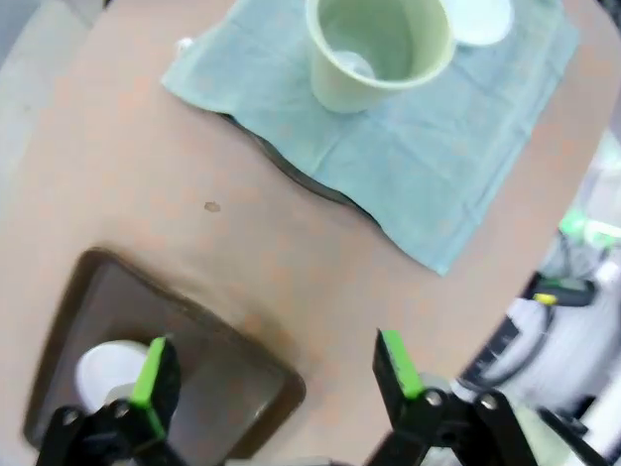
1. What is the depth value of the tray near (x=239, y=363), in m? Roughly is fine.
approximately 0.38 m
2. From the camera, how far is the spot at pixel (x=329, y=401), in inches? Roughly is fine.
approximately 16 in
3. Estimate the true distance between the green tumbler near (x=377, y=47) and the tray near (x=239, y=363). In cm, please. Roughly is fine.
approximately 36 cm
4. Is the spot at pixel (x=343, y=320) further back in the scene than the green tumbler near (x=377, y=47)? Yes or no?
yes
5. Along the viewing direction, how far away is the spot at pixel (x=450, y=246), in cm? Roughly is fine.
approximately 38 cm
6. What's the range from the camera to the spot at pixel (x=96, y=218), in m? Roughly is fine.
approximately 0.34 m
